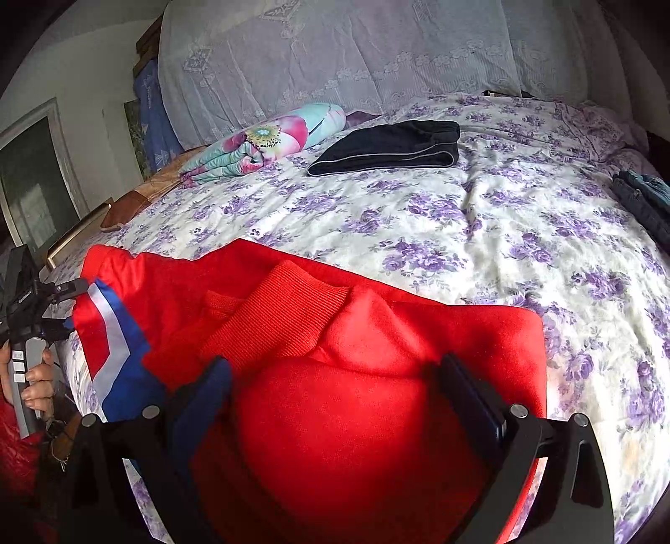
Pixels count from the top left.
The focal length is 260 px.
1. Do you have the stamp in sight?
no
2. What depth does the camera see the ribbed red cuff at, in cm? Just the number.
11.9
3. Point <161, 396> nearer to the lens than point <277, 167>?
yes
4. Any floral bedspread in view?
yes
5. What's the distance to the rolled floral quilt from the camera position, in cm? Just the number.
51.4
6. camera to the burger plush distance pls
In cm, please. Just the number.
not found
7. Let me check the distance from point <341, 219> to point <345, 419>. In cm, please. Just the number.
21.1
